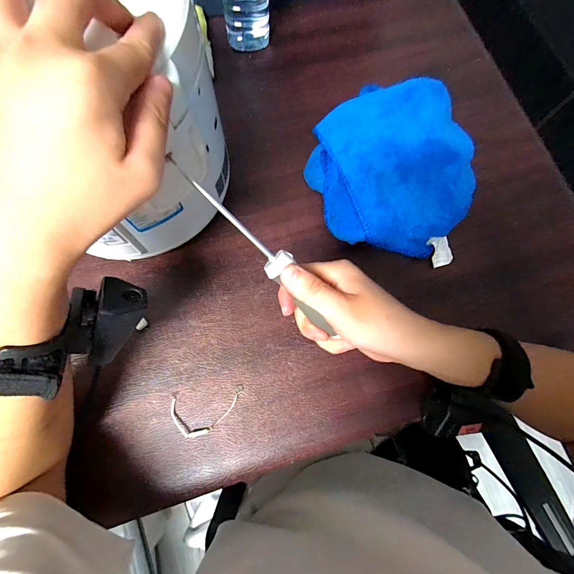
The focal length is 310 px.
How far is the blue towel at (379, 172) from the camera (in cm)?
35.9
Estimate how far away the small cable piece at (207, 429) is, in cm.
31.3
